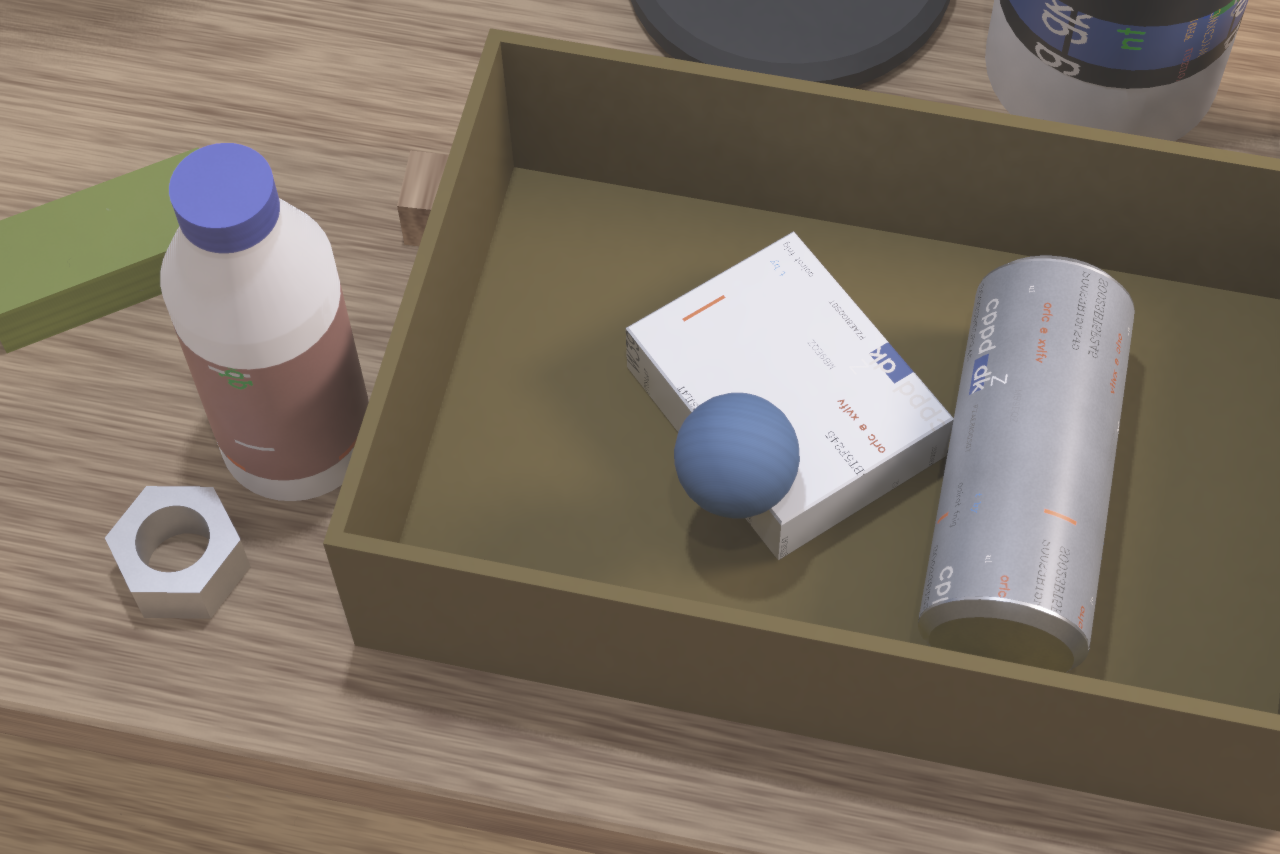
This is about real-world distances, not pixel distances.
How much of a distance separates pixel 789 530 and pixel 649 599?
8.5 centimetres

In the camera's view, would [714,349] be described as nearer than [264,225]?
No

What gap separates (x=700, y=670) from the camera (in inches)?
27.05

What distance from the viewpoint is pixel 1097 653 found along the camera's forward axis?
0.72 meters

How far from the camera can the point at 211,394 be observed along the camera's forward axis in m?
0.71

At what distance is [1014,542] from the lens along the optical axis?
0.68 m

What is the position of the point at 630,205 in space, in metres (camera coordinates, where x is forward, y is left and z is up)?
(0.813, 0.003, 0.080)

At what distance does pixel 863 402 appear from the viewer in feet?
2.43

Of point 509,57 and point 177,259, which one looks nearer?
point 177,259

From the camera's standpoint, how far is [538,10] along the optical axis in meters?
0.86

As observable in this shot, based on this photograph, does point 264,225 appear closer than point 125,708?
Yes

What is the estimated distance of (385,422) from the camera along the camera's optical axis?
69.6 centimetres

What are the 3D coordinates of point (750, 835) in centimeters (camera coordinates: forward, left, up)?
(69.8, -3.4, -12.7)

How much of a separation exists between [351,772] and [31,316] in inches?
7.95

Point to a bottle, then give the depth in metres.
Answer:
(262,326), 0.668 metres

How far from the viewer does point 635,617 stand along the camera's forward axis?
0.66 meters

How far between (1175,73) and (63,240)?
0.39m

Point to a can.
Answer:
(1030, 466)

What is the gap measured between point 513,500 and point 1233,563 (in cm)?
24.0
